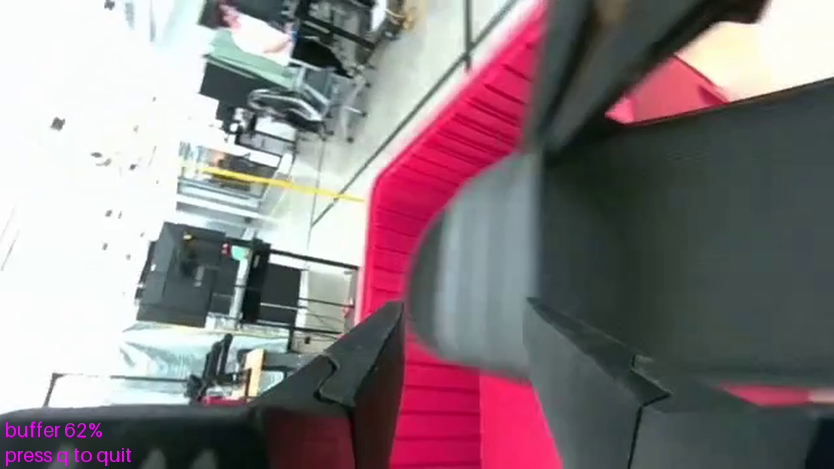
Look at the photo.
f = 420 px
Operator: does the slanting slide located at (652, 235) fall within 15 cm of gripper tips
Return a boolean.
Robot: True
